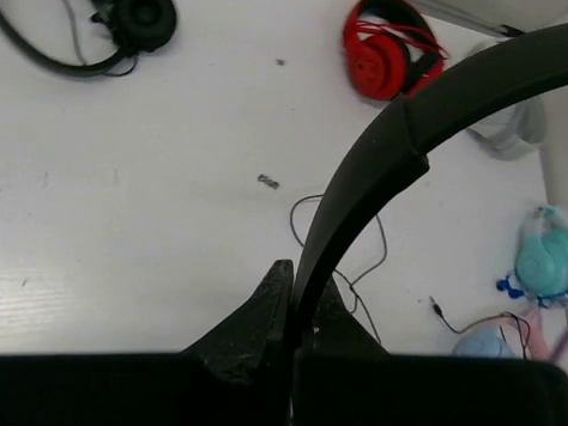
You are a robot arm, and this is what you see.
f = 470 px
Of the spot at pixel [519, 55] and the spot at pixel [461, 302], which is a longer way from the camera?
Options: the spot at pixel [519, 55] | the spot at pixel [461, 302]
the spot at pixel [461, 302]
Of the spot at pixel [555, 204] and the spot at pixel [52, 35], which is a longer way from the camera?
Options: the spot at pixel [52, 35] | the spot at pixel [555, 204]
the spot at pixel [555, 204]
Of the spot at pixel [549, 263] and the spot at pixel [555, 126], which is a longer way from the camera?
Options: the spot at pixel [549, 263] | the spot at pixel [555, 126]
the spot at pixel [555, 126]
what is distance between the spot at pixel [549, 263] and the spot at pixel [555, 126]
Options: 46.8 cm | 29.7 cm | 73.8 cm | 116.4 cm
29.7 cm
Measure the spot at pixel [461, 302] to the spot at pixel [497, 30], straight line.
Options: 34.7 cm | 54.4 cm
54.4 cm
